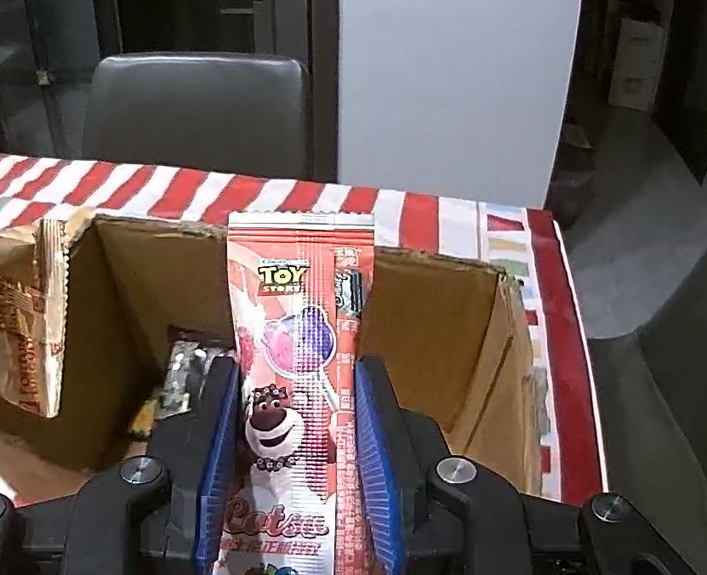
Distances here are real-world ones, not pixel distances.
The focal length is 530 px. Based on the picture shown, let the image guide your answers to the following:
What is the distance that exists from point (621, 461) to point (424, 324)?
48.8 cm

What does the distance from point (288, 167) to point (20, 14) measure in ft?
4.879

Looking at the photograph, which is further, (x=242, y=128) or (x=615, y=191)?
(x=615, y=191)

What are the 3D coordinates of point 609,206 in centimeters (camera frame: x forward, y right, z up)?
(203.1, 109.8, 31.6)

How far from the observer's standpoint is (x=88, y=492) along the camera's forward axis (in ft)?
0.230

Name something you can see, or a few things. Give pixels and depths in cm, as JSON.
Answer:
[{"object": "pink packet", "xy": [289, 496], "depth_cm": 10.8}]

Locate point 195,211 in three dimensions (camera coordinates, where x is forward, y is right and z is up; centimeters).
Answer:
(55.6, -17.4, 8.3)

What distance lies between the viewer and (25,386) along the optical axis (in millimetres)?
147

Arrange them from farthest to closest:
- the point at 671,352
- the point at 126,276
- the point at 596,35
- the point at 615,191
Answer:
the point at 596,35 > the point at 615,191 > the point at 671,352 > the point at 126,276

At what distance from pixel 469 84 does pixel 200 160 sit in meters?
0.796

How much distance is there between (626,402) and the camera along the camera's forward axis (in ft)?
2.164

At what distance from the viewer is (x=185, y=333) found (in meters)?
0.315

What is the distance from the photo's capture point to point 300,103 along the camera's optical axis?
2.259ft

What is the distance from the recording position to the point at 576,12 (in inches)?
41.39

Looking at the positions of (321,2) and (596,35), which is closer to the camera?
(321,2)

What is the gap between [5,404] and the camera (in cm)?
20.5

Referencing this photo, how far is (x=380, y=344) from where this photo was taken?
0.296 metres

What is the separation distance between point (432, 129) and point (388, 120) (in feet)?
0.392
